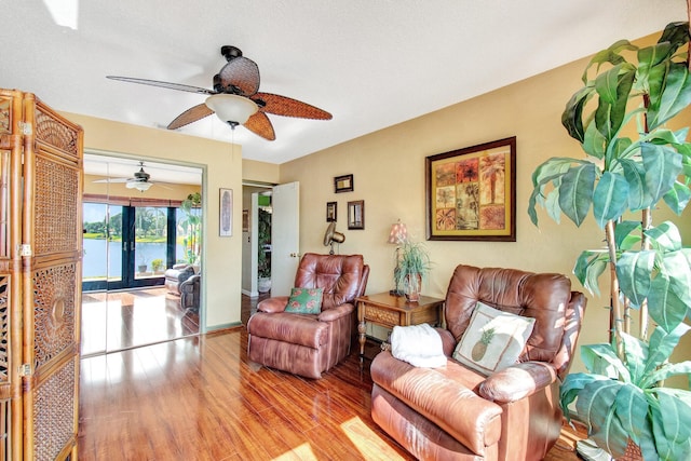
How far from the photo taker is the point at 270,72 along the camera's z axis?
231 centimetres

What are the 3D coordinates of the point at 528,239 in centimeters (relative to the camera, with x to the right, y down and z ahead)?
(143, 7, 238)

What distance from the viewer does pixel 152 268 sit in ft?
12.7

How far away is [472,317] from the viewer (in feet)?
7.10

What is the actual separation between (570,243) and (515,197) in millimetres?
508

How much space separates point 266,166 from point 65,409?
4.20 m

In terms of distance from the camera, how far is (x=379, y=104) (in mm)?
2885

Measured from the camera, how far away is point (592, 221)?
6.81 feet

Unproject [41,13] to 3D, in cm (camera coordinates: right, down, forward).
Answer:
(-170, -121, 170)

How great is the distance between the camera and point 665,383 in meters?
1.90

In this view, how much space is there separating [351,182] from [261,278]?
334 centimetres

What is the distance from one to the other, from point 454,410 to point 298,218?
374 cm

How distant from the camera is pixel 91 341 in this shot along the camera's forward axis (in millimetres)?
3363

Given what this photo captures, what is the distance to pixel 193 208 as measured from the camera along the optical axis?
4066 mm

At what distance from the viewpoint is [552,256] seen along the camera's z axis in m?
2.26

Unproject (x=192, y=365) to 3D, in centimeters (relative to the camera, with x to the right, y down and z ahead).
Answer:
(-150, 133, 300)

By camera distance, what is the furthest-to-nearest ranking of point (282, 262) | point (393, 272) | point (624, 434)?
point (282, 262) → point (393, 272) → point (624, 434)

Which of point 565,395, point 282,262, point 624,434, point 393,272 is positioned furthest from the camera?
point 282,262

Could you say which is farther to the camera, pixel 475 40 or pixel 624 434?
pixel 475 40

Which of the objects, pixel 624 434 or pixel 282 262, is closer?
pixel 624 434

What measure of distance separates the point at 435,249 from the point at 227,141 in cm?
311

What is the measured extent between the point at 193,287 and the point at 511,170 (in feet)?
13.1

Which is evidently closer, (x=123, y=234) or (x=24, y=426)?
(x=24, y=426)
